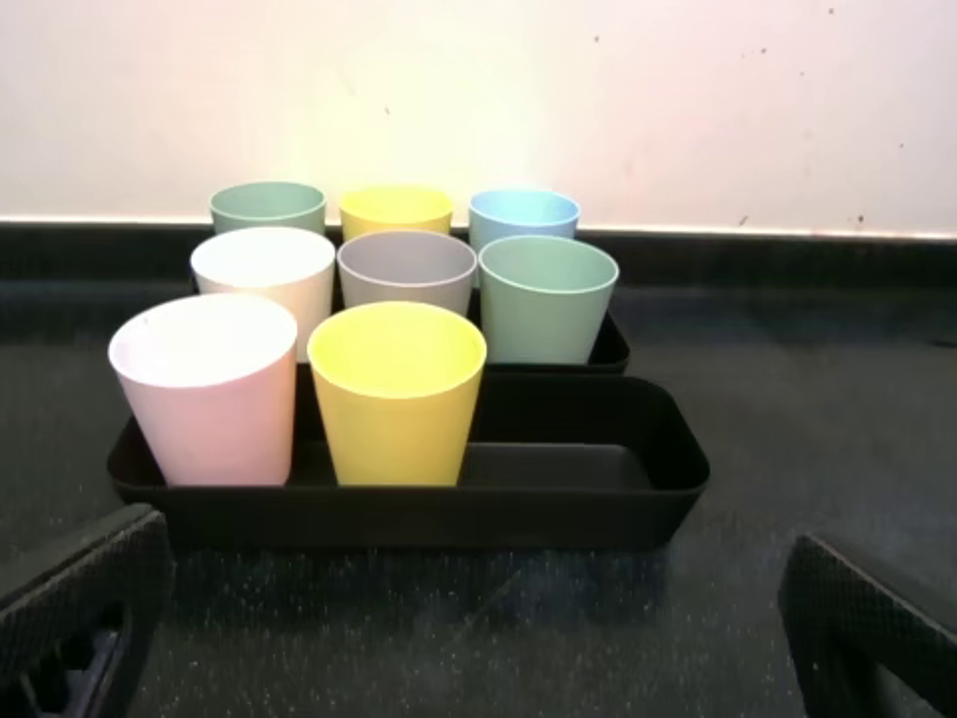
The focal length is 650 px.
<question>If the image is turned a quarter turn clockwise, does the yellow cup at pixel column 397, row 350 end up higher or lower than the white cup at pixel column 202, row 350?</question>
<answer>Lower.</answer>
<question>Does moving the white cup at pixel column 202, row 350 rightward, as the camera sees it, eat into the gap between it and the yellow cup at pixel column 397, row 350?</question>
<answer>Yes.</answer>
